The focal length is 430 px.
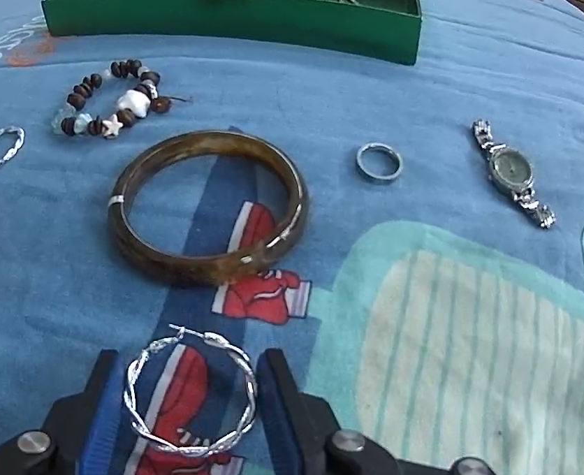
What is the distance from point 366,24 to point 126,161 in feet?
0.571

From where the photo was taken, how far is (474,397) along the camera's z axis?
0.122 m

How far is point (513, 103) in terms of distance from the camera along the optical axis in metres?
0.238

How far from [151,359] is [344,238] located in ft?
0.262

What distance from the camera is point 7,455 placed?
0.058m

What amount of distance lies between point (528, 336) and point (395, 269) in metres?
0.057

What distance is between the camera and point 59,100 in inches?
8.78

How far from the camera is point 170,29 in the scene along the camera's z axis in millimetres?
280

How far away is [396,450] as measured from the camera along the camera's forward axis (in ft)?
0.365

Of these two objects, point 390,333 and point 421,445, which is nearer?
point 421,445

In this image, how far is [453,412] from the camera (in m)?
0.119

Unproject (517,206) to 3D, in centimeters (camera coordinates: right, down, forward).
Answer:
(10.3, -1.4, 17.5)

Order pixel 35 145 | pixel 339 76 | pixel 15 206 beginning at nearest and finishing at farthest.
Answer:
pixel 15 206 < pixel 35 145 < pixel 339 76

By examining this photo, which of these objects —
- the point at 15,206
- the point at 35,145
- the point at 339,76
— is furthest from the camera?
the point at 339,76

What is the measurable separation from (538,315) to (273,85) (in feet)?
0.568

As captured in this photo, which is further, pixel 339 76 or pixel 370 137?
pixel 339 76

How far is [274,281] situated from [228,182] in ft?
0.165

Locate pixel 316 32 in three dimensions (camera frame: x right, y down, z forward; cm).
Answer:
(2.2, -13.3, 26.0)

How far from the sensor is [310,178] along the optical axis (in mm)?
177

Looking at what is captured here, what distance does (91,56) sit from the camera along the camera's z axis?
0.262 metres

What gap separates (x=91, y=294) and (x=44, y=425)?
0.072 meters

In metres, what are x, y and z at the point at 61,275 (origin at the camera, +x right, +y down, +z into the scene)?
(-0.084, 0.014, 0.141)
